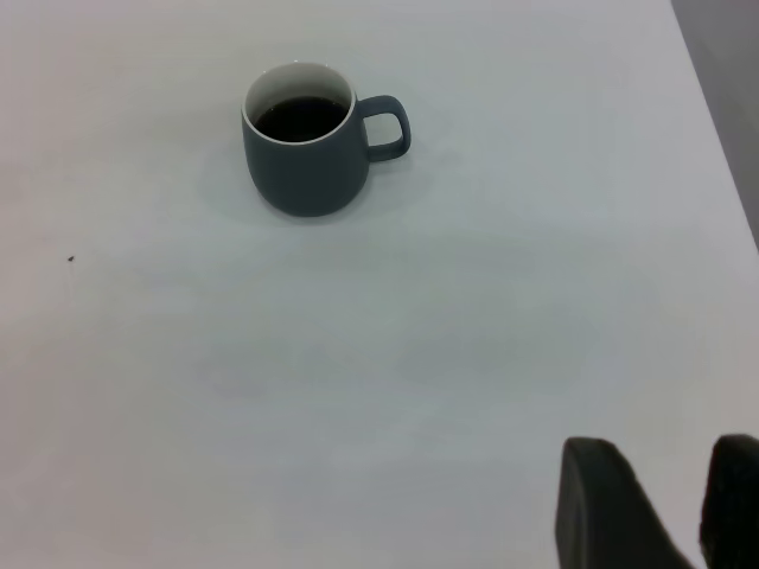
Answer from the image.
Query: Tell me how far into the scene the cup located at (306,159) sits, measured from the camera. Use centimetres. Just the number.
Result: 51.5
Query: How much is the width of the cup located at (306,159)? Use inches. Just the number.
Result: 4.0
